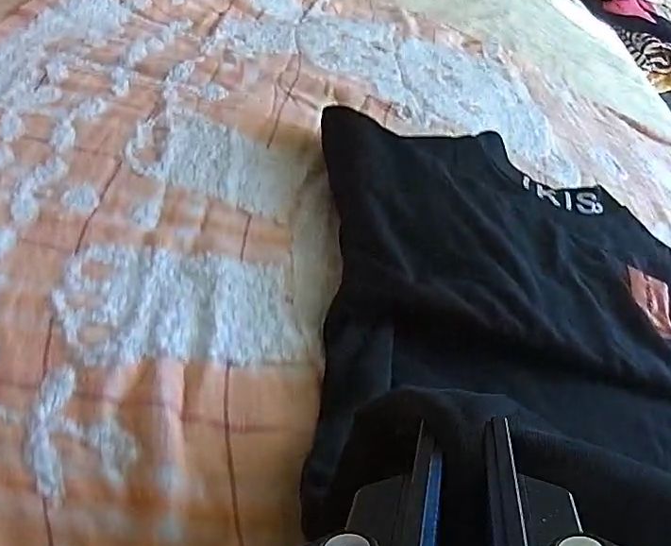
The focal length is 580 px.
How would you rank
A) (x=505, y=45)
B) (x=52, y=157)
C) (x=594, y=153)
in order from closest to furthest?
(x=52, y=157)
(x=594, y=153)
(x=505, y=45)

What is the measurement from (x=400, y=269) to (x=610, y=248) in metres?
0.235

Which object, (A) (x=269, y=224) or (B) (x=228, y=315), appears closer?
(B) (x=228, y=315)

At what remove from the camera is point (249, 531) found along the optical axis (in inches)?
7.38

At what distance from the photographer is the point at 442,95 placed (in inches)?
20.83

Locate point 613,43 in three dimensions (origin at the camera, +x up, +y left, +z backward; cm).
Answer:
(58.7, -66.7, -125.4)

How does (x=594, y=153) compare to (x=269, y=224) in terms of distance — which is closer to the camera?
(x=269, y=224)

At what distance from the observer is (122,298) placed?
0.775 ft

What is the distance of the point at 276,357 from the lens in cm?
24.6

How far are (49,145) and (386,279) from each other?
7.81 inches

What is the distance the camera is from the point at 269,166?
34.5 centimetres

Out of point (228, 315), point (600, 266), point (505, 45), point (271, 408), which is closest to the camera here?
point (271, 408)

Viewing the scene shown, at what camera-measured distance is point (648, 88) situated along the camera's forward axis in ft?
3.500

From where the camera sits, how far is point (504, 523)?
7.8cm

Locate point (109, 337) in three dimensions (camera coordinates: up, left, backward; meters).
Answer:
(-0.024, 0.090, -0.218)

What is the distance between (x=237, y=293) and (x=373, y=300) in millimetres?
63

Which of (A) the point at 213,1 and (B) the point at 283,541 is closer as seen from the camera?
(B) the point at 283,541

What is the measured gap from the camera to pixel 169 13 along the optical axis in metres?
0.440

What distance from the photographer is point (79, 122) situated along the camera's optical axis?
309 millimetres

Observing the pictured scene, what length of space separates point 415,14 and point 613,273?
471 millimetres

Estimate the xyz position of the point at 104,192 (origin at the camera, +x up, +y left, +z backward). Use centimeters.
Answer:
(4.1, 12.0, -28.0)

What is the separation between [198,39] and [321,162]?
0.160 metres

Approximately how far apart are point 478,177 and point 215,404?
271 millimetres
